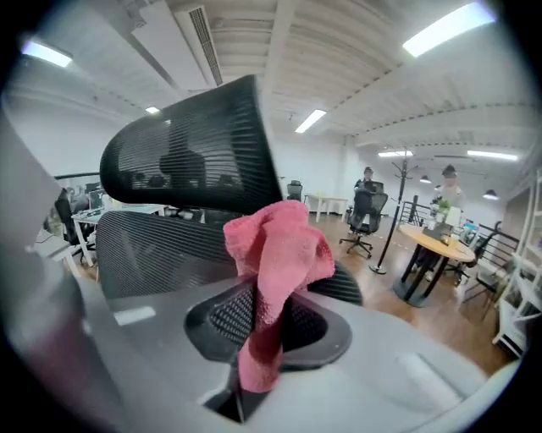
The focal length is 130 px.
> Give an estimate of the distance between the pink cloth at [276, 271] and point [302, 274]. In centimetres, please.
1.9 centimetres
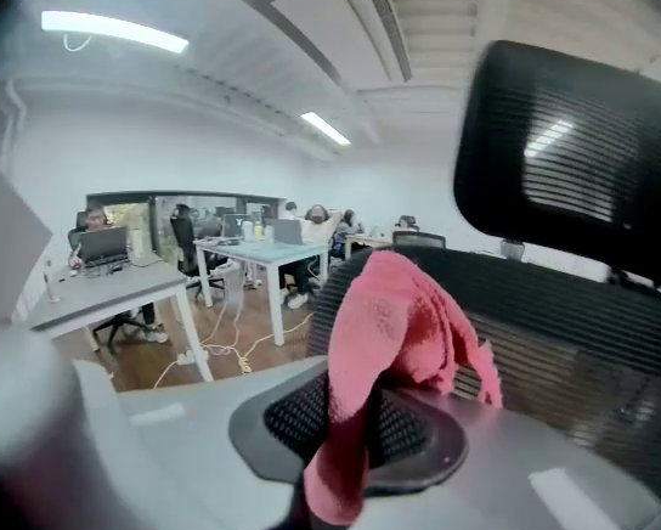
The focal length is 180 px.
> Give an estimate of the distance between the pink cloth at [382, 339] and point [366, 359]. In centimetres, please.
1.2 centimetres
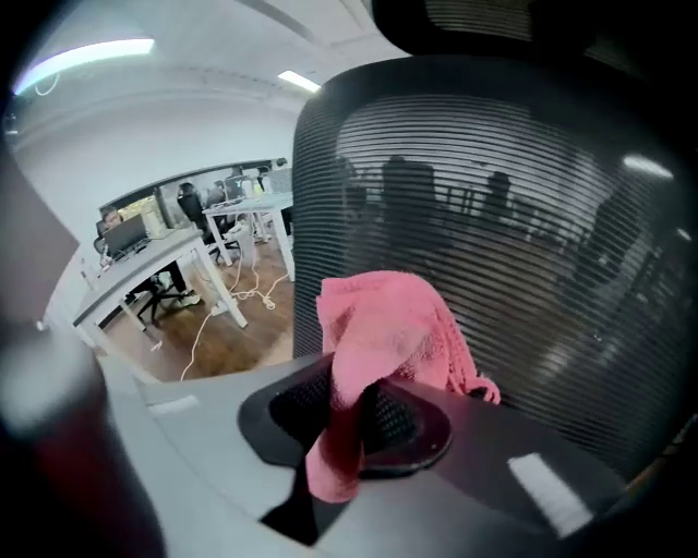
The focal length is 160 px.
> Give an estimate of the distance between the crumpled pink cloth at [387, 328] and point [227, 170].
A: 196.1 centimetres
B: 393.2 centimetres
B
